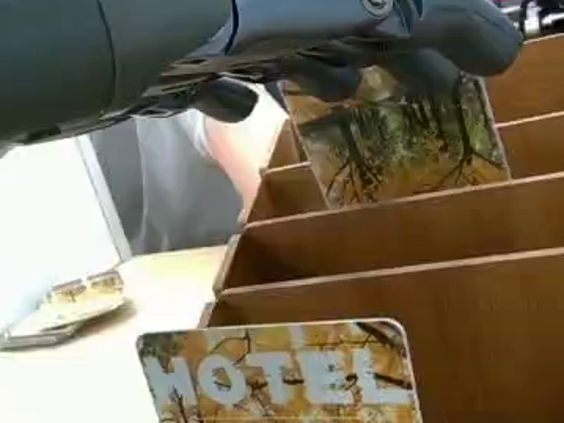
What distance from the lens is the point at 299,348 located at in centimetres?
11.8

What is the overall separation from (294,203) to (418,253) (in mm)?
48

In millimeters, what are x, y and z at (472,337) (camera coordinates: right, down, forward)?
(45, 30, 156)

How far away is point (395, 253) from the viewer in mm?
179

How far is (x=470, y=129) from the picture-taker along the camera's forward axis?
17.0 cm

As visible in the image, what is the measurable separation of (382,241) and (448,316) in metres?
0.032

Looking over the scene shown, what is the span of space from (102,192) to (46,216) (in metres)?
0.079

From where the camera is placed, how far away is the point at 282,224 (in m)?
0.191

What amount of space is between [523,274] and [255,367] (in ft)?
0.212

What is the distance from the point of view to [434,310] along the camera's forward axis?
6.18 inches

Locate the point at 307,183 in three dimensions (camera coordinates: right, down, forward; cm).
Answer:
(0.8, -0.8, 20.8)

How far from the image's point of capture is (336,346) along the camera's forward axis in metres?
0.114

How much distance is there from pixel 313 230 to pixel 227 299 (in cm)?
3.1

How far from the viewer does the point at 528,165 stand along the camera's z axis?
182 millimetres

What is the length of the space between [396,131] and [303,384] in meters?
0.083

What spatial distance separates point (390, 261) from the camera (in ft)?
0.593

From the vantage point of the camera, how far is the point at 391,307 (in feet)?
0.528

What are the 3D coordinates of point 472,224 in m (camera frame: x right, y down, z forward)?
(0.049, 0.003, 0.169)
